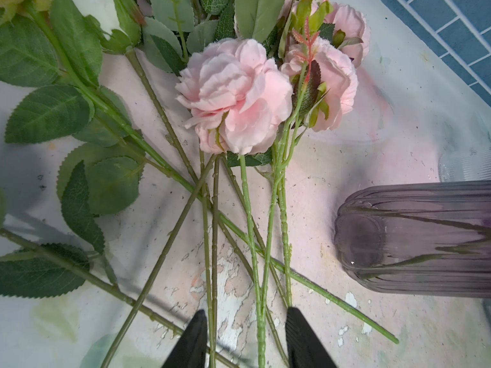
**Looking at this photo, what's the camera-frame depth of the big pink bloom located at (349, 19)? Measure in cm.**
21.5

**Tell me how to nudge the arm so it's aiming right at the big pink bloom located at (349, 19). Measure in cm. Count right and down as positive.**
(10.2, -13.2)

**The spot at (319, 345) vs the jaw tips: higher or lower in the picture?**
lower

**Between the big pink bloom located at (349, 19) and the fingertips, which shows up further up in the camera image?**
the big pink bloom located at (349, 19)

